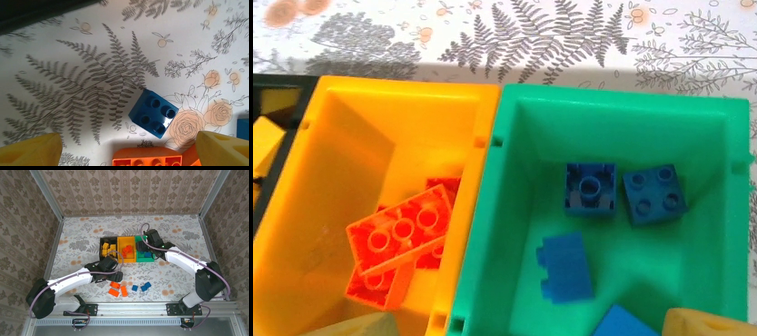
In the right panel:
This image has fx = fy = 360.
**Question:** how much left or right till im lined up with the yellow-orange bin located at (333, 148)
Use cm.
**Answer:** The left-right offset of the yellow-orange bin located at (333, 148) with respect to the end effector is 12.2 cm to the left.

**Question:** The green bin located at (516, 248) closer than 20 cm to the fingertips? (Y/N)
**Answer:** Y

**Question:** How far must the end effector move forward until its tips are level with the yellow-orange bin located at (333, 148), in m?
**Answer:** Projected onto the approach axis, the distance from the fingertips to the yellow-orange bin located at (333, 148) comes to 0.146 m.

